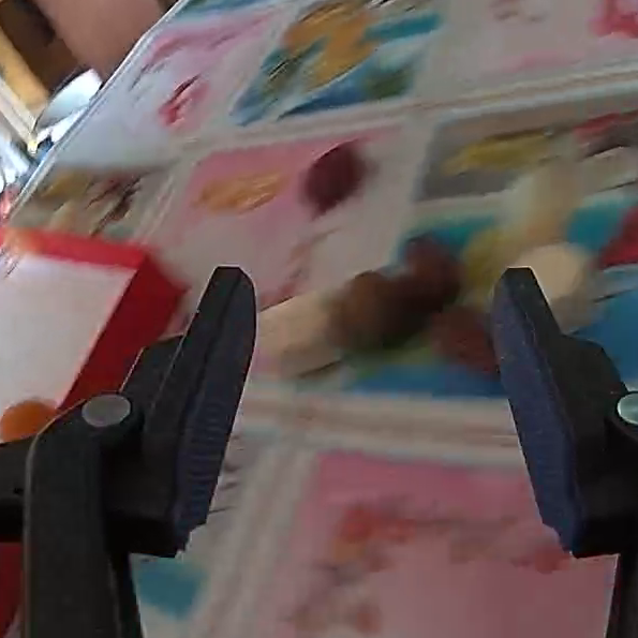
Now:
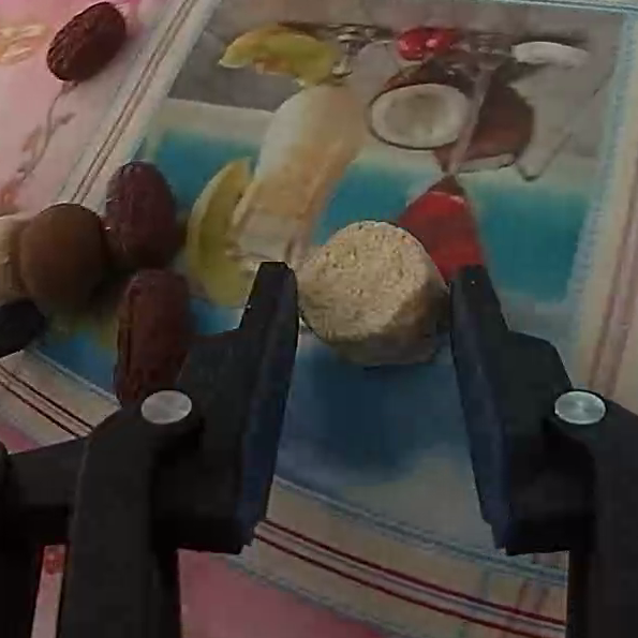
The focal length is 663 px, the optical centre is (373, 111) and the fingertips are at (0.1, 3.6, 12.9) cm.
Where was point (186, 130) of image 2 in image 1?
[440, 217]
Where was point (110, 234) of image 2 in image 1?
[418, 284]
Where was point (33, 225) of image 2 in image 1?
[354, 290]
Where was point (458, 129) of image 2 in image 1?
out of view
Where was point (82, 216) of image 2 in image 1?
[393, 276]
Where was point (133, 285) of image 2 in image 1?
[438, 318]
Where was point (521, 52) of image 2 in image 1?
out of view
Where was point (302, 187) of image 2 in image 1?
[546, 229]
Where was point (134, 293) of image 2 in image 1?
[440, 323]
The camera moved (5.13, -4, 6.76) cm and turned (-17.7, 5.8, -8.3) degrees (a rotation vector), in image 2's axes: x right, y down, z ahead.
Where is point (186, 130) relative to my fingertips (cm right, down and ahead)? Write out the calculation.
In image 1: (440, 217)
Lens distortion: small
With the camera's turn undone = (440, 217) rotated by (17.7, -5.8, 8.3) degrees = (371, 15)
Shift in x = 371 − 186 = 185 px
Pixels from centre = 371 − 373 = -2 px
Depth = (focal length × move right − pixels from centre × move ahead) / shift = (663 × 5.13 − (-2) × 6.76) / 185 = (3401.19 − (-13.52)) / 185 = 3414.71 / 185 = 18.5 cm
Right of the camera ≈ -5.4 cm
Down from the camera ≈ 0.5 cm
Offset = (right, down, depth) − fingertips = (-5.4, 0.5, 18.5) − (0.1, 3.6, 12.9) = (-5.5, -3.1, 5.6) cm
Between the fingers? no
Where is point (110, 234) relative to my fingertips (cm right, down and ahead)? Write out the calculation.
In image 1: (418, 284)
Lens distortion: too large to triangulate
Depth by eye ≈ 14.5 cm
Right of the camera ≈ -6.2 cm
Down from the camera ≈ 2.9 cm
Offset = (right, down, depth) − fingertips = (-6.2, 2.9, 14.5) − (0.1, 3.6, 12.9) = (-6.3, -0.7, 1.6) cm
Between the fingers? no
